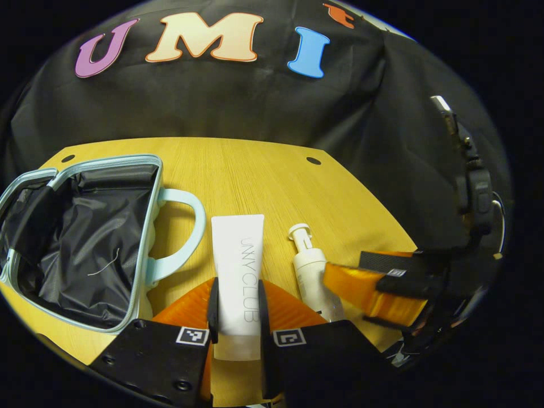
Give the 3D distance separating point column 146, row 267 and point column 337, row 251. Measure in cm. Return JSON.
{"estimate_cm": 28.0}
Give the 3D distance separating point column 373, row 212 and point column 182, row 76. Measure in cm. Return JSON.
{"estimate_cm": 72.2}
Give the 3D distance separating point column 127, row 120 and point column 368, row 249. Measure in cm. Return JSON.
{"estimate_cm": 80.1}
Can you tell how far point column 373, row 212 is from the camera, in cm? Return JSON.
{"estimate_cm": 43.0}
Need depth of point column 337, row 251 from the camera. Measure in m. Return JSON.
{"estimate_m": 0.288}
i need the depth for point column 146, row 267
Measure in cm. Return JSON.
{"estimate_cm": 13.0}
